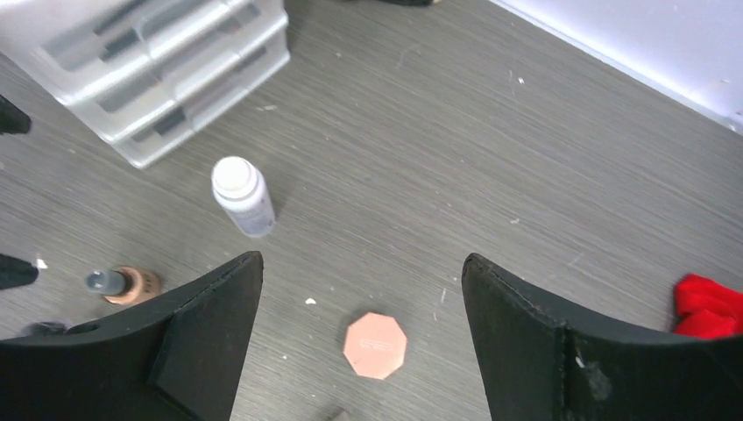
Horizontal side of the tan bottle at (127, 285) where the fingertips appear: right
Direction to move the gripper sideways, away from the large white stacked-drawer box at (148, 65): right.
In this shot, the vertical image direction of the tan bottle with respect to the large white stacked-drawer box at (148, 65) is down.
